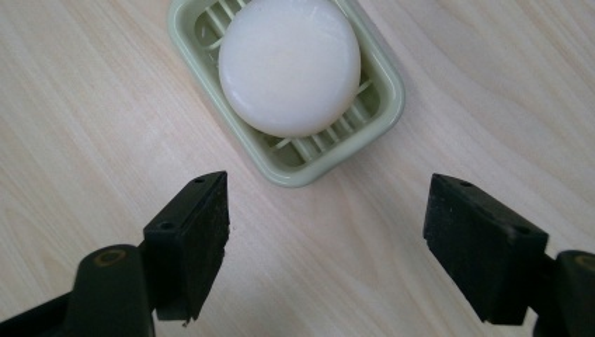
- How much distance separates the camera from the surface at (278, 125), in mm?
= 140
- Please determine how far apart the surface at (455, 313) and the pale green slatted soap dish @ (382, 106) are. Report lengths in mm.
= 132
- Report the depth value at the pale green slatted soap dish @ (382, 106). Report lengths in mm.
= 157
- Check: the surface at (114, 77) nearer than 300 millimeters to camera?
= yes
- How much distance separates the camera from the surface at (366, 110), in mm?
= 172
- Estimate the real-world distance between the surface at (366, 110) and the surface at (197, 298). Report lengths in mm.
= 133
